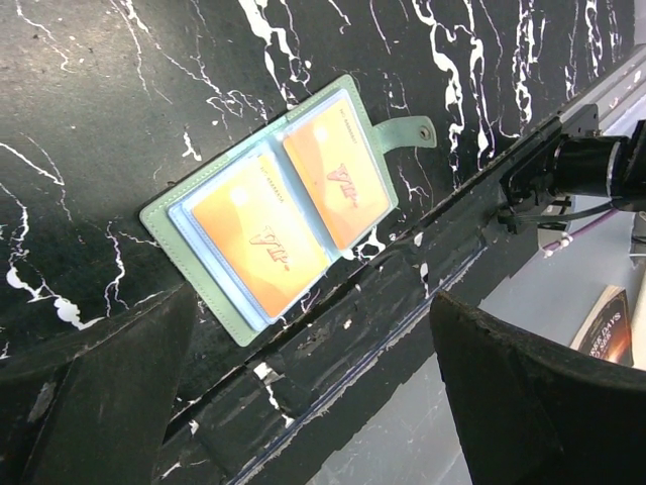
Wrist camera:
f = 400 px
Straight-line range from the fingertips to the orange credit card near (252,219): 93 millimeters.
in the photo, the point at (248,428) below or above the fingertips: Below.
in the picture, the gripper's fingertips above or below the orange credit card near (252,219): Below.
